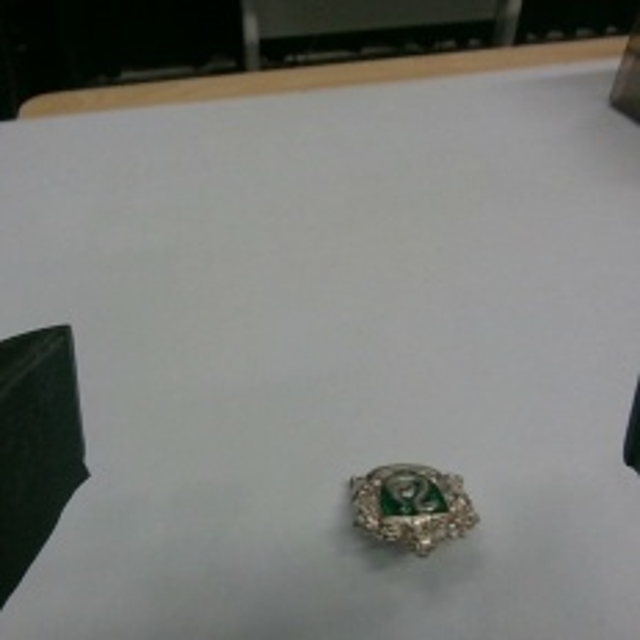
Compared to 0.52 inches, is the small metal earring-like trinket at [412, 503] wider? yep
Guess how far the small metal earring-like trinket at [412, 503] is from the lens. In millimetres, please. approximately 168 millimetres
